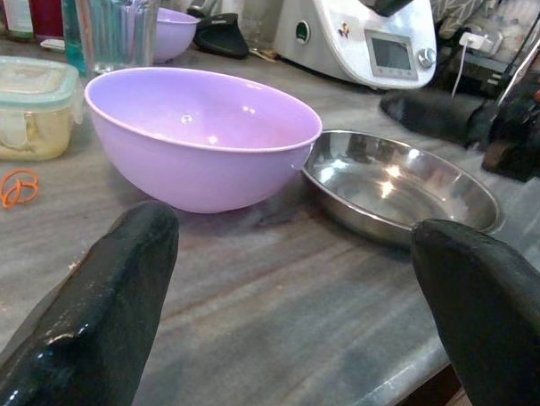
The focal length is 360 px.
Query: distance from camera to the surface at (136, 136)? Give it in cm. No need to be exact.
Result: About 18 centimeters from the camera.
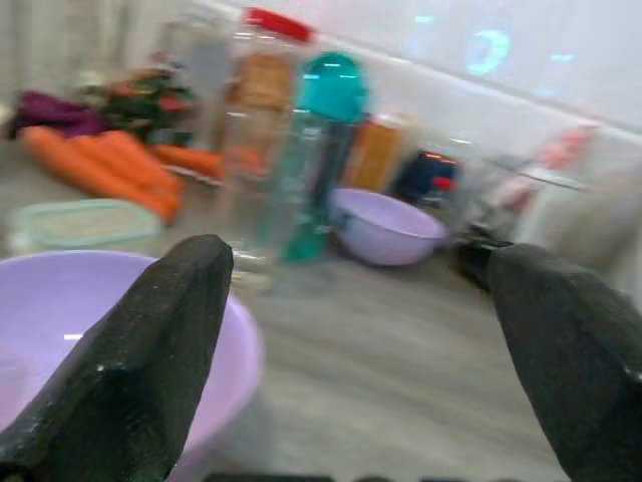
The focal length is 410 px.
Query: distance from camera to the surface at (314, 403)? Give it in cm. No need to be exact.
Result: About 26 centimeters from the camera.
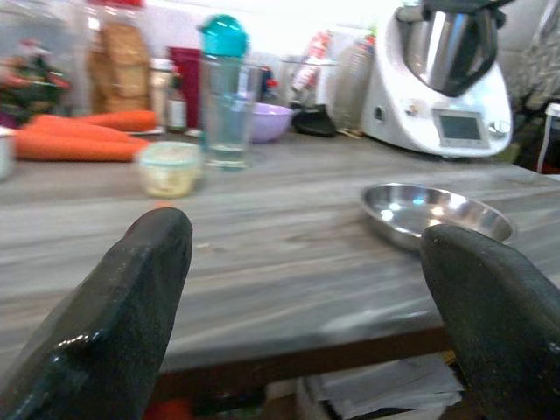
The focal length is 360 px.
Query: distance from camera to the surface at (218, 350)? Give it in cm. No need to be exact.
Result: About 22 centimeters from the camera.
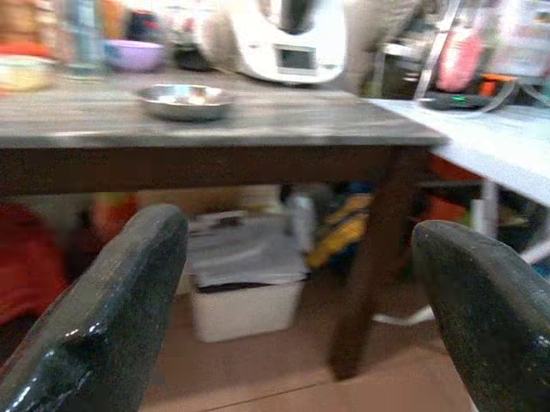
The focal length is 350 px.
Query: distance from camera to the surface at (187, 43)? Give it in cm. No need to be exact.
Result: About 98 centimeters from the camera.
